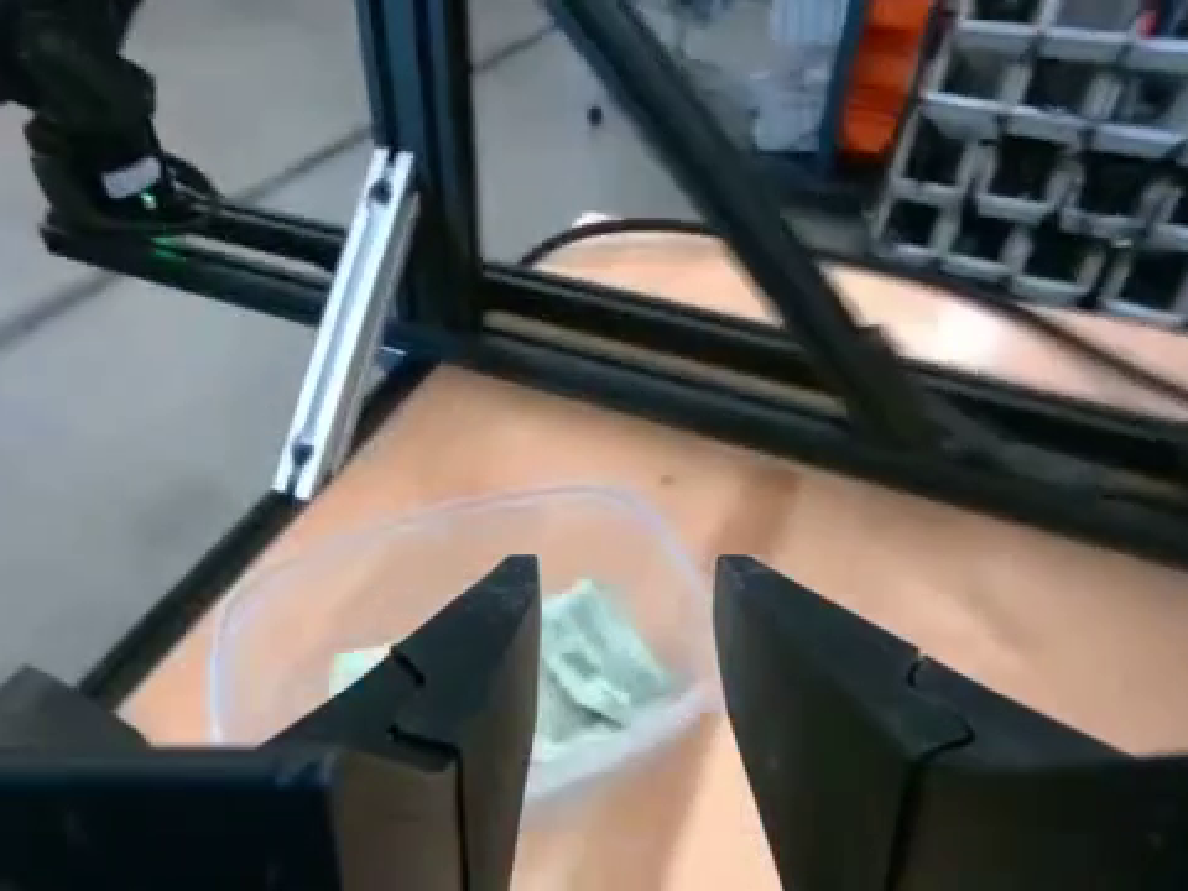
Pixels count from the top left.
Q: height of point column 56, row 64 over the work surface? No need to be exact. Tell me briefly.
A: Relative to the work surface, the height of point column 56, row 64 is 0.11 m.
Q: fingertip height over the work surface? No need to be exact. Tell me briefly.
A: To bring its tips level with the work surface, the hand must descend 0.15 m.
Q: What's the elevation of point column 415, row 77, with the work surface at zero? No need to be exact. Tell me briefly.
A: Point column 415, row 77 is 0.14 m above the work surface.
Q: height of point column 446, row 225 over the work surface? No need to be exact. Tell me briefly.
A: Measured up from the work surface, point column 446, row 225 is at 0.07 m.
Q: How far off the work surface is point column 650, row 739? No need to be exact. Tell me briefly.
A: Measured up from the work surface, point column 650, row 739 is at 0.00 m.
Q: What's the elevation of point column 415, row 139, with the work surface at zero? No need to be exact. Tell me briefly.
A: Relative to the work surface, the height of point column 415, row 139 is 0.11 m.
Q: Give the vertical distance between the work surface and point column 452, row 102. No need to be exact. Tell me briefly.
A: Relative to the work surface, the height of point column 452, row 102 is 0.13 m.
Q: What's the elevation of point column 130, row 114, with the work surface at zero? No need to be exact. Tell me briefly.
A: Point column 130, row 114 is 0.08 m above the work surface.
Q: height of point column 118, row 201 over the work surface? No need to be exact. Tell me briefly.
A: Measured up from the work surface, point column 118, row 201 is at 0.03 m.
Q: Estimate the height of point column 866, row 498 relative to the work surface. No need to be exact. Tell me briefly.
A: Measured up from the work surface, point column 866, row 498 is at 0.00 m.
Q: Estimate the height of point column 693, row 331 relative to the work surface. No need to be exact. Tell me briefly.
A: Point column 693, row 331 is 0.02 m above the work surface.
